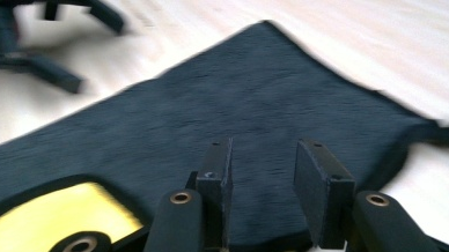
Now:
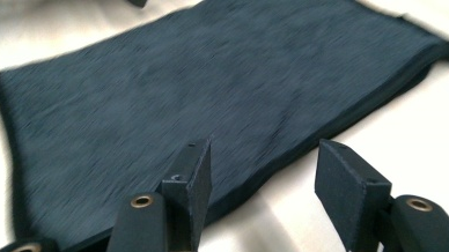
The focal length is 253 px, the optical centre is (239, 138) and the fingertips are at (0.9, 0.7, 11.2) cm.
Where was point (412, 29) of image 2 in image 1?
[390, 105]
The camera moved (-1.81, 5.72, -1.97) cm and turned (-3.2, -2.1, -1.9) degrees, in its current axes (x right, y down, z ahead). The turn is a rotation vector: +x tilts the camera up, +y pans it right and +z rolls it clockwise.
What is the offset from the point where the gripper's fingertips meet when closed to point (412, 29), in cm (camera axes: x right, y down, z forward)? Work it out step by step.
Match in image 1: (390, 105)
Lens distortion: small
Without the rotation = (390, 105) rotated by (3.2, 2.1, 1.9) degrees = (406, 95)
Shift in y = 95 - 29 = 66 px
Pixels from centre = 95 - 138 = -43 px
Depth = (focal length * move down - pixels from centre * move ahead) / shift = (253 * 5.72 - (-43) * (-1.97)) / 66 = (1447.16 - 84.71) / 66 = 1362.45 / 66 = 20.6 cm
Right of the camera ≈ 14.4 cm
Down from the camera ≈ -9.0 cm
From the fingertips = (right, down, depth) - fingertips = (14.4, -9.0, 20.6) - (0.9, 0.7, 11.2) = (13.5, -9.7, 9.4) cm
Would the fingertips close on that exact spot? no
